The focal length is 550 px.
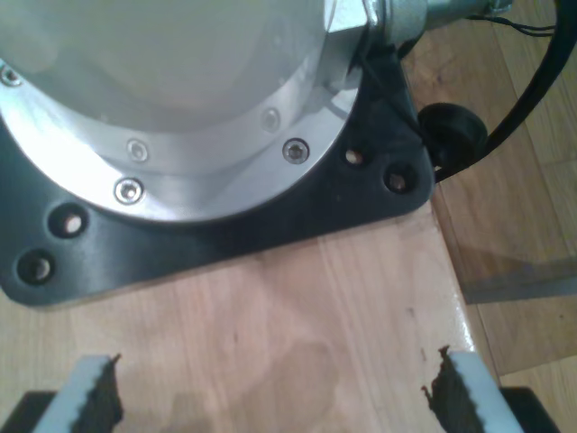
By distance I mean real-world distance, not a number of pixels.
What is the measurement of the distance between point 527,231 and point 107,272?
3.032ft

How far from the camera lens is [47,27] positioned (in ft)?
0.238

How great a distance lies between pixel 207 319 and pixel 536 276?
901 millimetres

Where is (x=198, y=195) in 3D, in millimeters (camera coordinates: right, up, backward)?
(-27, 7, -161)

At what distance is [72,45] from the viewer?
7.7 centimetres

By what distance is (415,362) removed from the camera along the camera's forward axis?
0.601 ft

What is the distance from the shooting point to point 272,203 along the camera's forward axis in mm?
171

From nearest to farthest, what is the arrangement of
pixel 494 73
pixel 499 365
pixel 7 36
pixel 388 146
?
pixel 7 36 < pixel 388 146 < pixel 499 365 < pixel 494 73

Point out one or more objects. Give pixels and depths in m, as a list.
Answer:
- black base plate (225, 225): 0.169 m

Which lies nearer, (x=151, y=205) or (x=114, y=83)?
(x=114, y=83)

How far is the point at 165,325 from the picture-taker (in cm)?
18.0

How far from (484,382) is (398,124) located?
0.344 feet

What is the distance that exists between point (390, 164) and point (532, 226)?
874 mm

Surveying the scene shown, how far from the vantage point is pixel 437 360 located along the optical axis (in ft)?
0.602

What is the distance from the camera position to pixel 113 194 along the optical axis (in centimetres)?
16.7

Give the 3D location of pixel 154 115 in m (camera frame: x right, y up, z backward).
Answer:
(-0.025, 0.019, -0.101)

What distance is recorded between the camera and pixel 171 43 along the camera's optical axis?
0.255 ft

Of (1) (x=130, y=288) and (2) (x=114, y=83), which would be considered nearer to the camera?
(2) (x=114, y=83)
